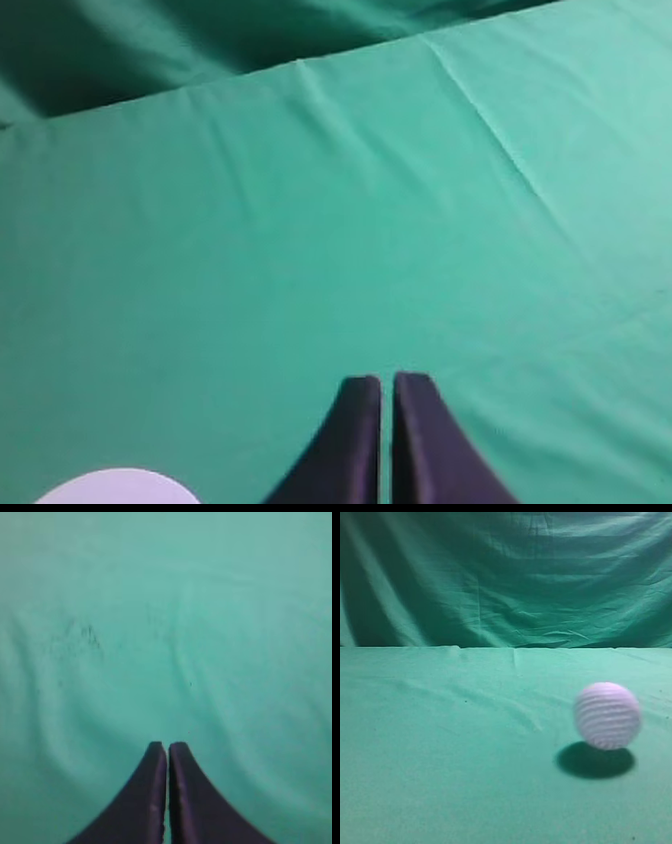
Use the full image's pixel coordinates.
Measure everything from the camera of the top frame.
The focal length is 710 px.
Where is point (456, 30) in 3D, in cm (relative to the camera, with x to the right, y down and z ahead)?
(12.1, -22.1, 70.7)

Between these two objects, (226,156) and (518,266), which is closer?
(518,266)

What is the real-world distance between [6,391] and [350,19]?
45.7 centimetres

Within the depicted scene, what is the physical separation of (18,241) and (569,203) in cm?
42.4

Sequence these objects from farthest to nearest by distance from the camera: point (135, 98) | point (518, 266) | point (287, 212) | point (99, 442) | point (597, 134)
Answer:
point (135, 98) → point (597, 134) → point (287, 212) → point (518, 266) → point (99, 442)

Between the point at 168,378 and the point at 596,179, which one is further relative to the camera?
the point at 596,179

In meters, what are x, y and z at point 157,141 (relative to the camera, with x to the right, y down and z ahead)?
(-0.153, -0.095, 0.623)

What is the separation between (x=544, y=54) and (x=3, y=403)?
542 millimetres

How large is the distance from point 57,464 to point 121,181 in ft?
0.784

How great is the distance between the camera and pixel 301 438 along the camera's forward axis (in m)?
0.443

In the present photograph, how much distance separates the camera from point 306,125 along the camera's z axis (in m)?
0.628

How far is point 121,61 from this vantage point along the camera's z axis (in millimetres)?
658

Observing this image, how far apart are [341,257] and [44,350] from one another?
211mm

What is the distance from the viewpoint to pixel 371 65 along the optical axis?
677 millimetres

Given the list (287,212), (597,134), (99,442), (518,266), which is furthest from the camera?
(597,134)

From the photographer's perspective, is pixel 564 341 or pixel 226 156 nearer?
pixel 564 341

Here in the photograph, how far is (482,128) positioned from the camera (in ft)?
2.016

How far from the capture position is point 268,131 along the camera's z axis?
62.6 centimetres

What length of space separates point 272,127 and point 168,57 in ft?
0.425

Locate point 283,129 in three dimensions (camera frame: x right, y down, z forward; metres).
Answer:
(-0.045, -0.106, 0.625)

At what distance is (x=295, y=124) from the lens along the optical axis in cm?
63.0

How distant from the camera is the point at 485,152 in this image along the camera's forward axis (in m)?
0.596

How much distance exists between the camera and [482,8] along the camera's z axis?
0.752 meters
